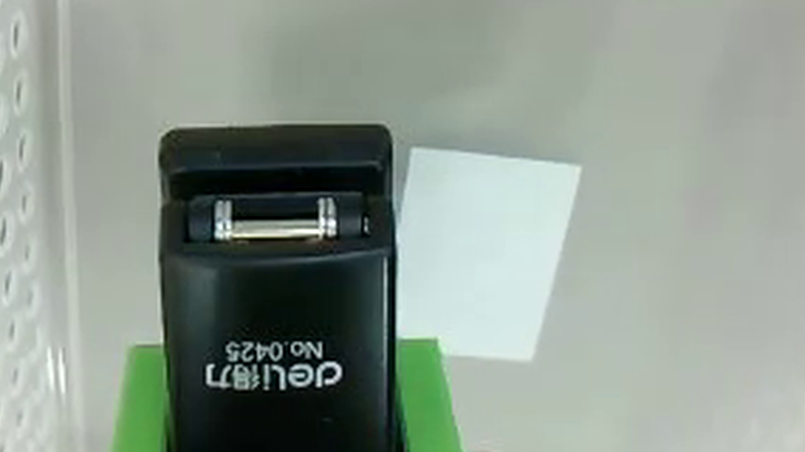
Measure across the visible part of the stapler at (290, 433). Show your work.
Actual span ≈ 2.7 cm
Edges: (169, 436), (400, 431)
Span in pixels = √((400 − 169)² + (436 − 431)²) = 231 px
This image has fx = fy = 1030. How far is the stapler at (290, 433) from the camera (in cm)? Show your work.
Depth = focal length × actual span ÷ span in pixels = 1030 × 2.7 ÷ 231 = 12.0 cm
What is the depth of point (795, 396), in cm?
22.0
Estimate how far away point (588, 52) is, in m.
0.191
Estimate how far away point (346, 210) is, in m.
0.120
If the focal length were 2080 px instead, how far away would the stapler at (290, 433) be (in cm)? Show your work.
Depth = focal length × actual span ÷ span in pixels = 2080 × 2.7 ÷ 231 = 24.3 cm
